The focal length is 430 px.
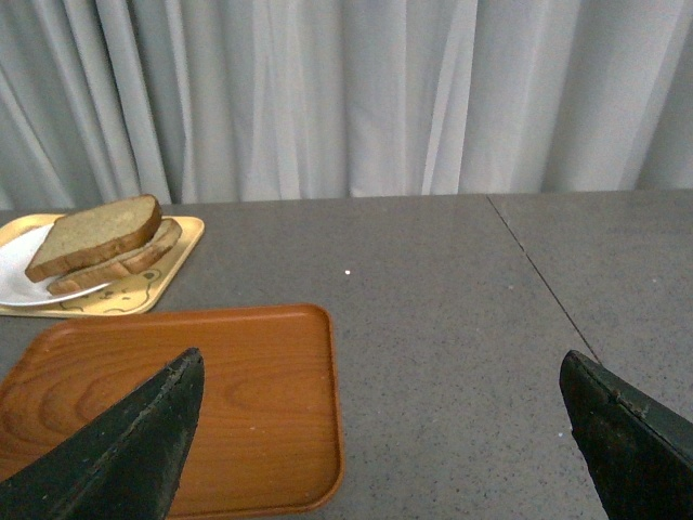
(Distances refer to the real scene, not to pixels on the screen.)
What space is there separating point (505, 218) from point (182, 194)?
52.2 cm

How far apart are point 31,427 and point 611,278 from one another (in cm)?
62.4

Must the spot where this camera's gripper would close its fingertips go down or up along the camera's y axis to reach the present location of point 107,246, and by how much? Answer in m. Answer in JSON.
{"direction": "up", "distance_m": 0.043}

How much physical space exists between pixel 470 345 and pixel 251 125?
0.444 metres

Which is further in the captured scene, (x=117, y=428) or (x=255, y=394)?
(x=255, y=394)

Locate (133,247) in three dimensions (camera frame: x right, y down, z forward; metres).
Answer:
(-0.234, -0.019, 0.471)

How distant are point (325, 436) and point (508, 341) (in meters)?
0.211

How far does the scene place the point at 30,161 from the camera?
66.9 cm

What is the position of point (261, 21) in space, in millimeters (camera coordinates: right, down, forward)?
(-112, -318, 558)

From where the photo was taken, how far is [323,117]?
66.3 centimetres

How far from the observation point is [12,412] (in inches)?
14.66

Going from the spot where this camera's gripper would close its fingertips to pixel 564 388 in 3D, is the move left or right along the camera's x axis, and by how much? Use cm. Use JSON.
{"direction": "right", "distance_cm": 4.2}

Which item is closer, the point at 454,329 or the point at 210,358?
the point at 210,358

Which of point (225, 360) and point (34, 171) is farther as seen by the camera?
point (34, 171)

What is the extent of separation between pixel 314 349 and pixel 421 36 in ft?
1.431

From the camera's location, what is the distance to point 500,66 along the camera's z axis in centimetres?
60.2

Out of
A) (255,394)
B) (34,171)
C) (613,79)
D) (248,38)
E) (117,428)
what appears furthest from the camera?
(34,171)

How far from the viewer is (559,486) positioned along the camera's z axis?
0.314 metres

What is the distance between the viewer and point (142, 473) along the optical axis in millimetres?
74

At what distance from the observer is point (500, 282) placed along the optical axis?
52.2cm

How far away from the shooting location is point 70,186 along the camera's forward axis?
27.91 inches

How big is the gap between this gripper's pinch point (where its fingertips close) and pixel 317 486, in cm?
25.7

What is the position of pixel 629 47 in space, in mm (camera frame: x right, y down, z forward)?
(396, -306, 598)

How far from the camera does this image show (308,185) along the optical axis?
720mm

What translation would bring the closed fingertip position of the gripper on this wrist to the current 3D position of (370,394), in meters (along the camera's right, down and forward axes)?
(0.013, 0.093, 0.285)

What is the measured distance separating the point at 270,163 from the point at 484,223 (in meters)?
0.345

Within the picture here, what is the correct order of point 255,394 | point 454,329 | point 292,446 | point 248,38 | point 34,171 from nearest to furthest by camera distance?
point 292,446, point 255,394, point 454,329, point 248,38, point 34,171
